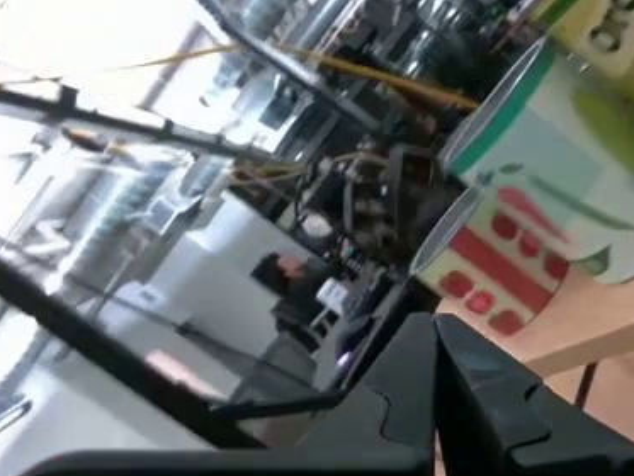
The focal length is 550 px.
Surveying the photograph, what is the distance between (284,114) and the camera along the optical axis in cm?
498.8

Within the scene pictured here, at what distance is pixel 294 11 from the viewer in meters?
4.956

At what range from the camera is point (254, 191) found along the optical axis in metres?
4.918

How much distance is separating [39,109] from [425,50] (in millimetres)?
3253

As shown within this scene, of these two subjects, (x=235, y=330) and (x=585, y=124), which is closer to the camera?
(x=585, y=124)

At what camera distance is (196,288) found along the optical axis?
15.921 feet

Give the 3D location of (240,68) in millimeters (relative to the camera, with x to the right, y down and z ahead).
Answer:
(-634, -1449, 4840)

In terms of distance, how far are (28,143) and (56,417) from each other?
2168mm

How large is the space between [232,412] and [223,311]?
4137 mm

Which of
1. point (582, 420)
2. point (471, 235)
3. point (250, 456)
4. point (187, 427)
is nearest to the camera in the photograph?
point (250, 456)

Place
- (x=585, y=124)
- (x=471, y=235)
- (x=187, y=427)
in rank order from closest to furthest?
(x=585, y=124)
(x=471, y=235)
(x=187, y=427)

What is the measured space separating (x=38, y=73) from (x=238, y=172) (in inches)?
79.61

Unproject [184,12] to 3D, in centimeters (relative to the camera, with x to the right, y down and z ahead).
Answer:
(-86.6, -150.3, 380.6)

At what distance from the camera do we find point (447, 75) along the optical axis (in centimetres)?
492.4

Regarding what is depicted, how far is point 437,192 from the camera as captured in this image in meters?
0.579

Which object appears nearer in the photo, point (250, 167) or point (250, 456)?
point (250, 456)

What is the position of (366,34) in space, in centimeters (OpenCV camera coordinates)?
(12.9, -51.5, 139.4)

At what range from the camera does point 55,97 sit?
119.07 inches

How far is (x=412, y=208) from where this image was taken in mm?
579

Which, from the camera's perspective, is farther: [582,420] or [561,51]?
[561,51]

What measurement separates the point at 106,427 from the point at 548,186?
4977mm

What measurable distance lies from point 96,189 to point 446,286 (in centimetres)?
468.3

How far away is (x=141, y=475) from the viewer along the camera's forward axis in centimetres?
3.6
